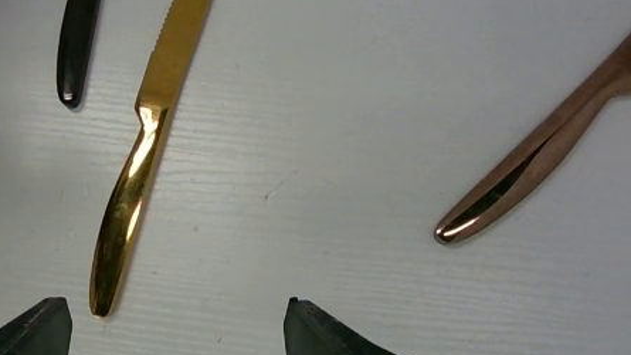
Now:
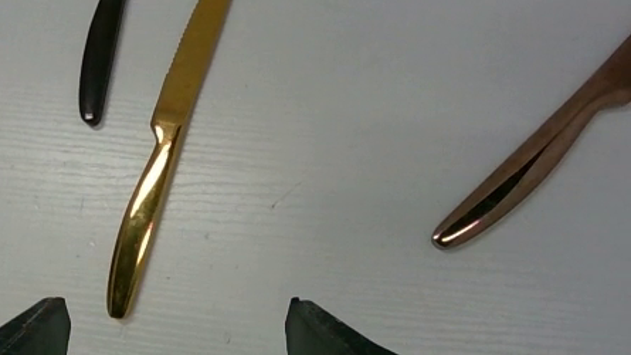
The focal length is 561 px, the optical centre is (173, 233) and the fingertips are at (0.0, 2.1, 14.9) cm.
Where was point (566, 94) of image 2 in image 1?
[578, 78]
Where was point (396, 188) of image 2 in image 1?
[397, 178]
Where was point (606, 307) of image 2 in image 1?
[613, 305]
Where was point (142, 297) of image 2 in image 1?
[126, 293]
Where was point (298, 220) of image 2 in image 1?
[293, 212]
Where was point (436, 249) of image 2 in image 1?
[438, 243]
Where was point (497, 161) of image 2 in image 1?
[504, 149]
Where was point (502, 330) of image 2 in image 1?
[506, 329]
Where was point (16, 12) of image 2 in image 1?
out of view
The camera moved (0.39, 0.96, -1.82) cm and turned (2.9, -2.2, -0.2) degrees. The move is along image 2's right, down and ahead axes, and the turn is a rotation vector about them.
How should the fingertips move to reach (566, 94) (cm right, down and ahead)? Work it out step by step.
In image 1: (578, 78)
Lens distortion: small
With the camera's turn undone = (578, 78) rotated by (-2.9, 2.2, 0.2) degrees = (607, 106)
Parallax in x = 607 - 566 = 41 px
Pixels from centre = 607 - 173 = 434 px
Depth = (focal length * move right - pixels from centre * move ahead) / parallax = (561 * 0.39 - 434 * (-1.82)) / 41 = (218.79 - (-789.88)) / 41 = 1008.67 / 41 = 24.6 cm
Right of the camera ~ 17.5 cm
Down from the camera ~ -6.2 cm
Offset = (right, down, depth) - fingertips = (17.5, -6.2, 24.6) - (0.0, 2.1, 14.9) = (17.5, -8.3, 9.7) cm
Is that point where the fingertips would close? no
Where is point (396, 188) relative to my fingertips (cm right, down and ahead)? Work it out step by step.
In image 1: (397, 178)
Lens distortion: small
With the camera's turn undone = (397, 178) rotated by (-2.9, 2.2, 0.2) degrees = (422, 207)
Parallax in x = 422 - 396 = 26 px
Pixels from centre = 422 - 173 = 249 px
Depth = (focal length * move right - pixels from centre * move ahead) / parallax = (561 * 0.39 - 249 * (-1.82)) / 26 = (218.79 - (-453.18)) / 26 = 671.97 / 26 = 25.8 cm
Right of the camera = (x - centre x) * depth / focal length = (396 - 173) * 25.8 / 561 = 10.3 cm
Down from the camera = (y - centre y) * depth / focal length = (188 - 233) * 25.8 / 561 = -2.1 cm
Offset = (right, down, depth) - fingertips = (10.3, -2.1, 25.8) - (0.0, 2.1, 14.9) = (10.3, -4.2, 10.9) cm
Is that point where the fingertips would close? no
